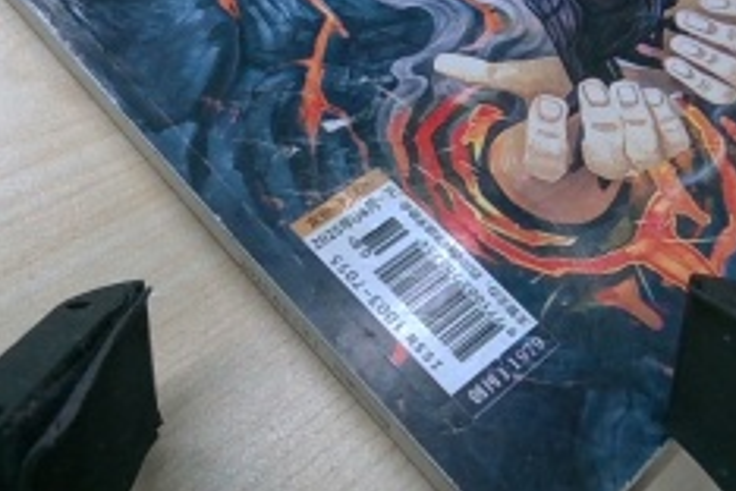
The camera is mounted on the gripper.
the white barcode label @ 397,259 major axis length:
0.039 m.
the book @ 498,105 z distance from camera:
0.134 m.
